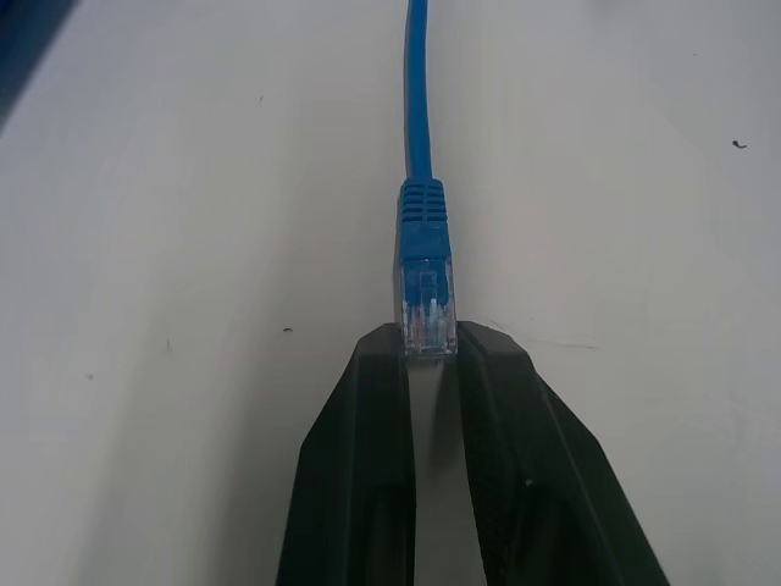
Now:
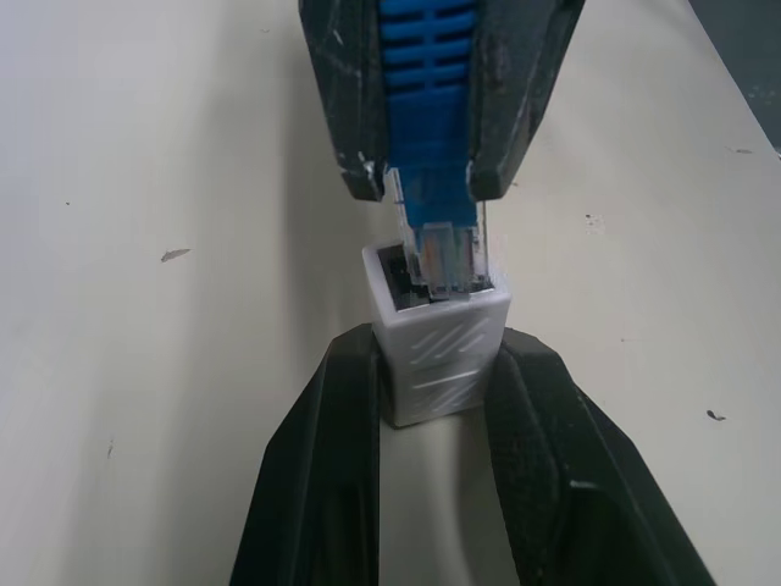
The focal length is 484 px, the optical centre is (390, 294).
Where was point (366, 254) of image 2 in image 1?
moved
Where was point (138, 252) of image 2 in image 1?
out of view
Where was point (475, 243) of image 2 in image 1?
moved
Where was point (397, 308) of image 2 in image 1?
moved
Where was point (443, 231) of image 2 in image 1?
moved
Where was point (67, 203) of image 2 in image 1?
out of view
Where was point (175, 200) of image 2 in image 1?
out of view
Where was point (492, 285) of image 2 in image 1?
moved
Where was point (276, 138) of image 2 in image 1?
out of view
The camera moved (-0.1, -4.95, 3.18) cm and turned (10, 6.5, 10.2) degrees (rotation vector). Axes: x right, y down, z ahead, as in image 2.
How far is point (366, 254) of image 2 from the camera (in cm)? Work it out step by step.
Match in image 1: it moved, so can't triangulate
Estimated depth ~ 8.3 cm
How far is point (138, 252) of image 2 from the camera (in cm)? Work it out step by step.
Match in image 1: out of view, so can't triangulate
Estimated depth ~ 11.8 cm
